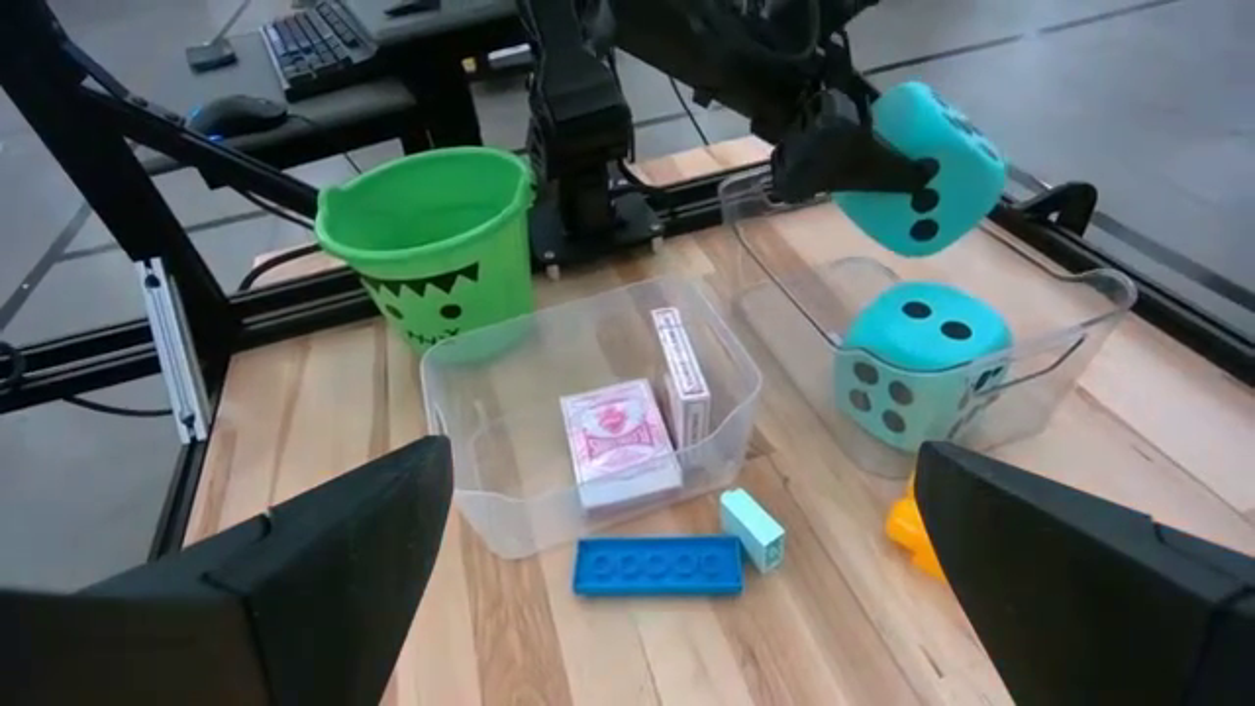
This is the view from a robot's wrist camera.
<question>To bring the cyan foam die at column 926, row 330 to the green plastic cup, is the motion to the right or to the left in the image?</question>
<answer>left</answer>
<question>Would you say the cyan foam die is wider than 200 millimeters? True or false?</question>
<answer>false</answer>
<question>in the picture, is the green plastic cup down or up relative to the cyan foam die?</question>
<answer>up</answer>
